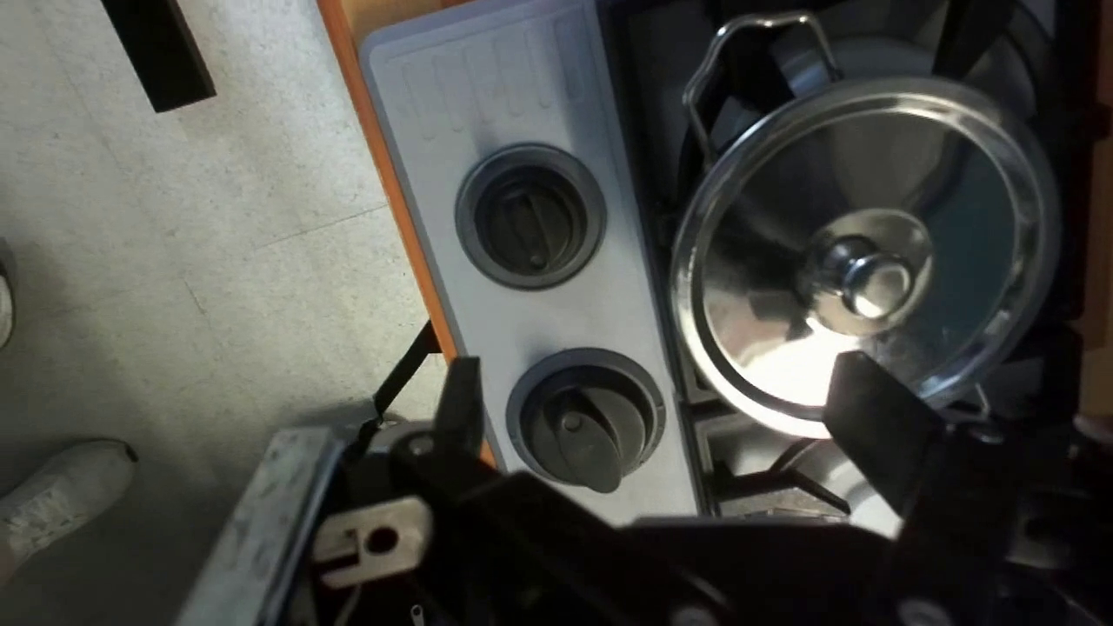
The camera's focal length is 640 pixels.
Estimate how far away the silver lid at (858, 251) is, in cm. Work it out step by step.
Actual span: about 10.1 cm
Edges: (674, 301), (1057, 199)
Apparent span = sqrt((1057 - 674)^2 + (301 - 199)^2) = 396 px
Distance from the camera = focal length * actual span / apparent span = 640 * 10.1 / 396 = 16.3 cm
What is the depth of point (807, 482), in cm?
24.1
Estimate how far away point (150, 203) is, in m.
0.900
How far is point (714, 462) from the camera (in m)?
0.247
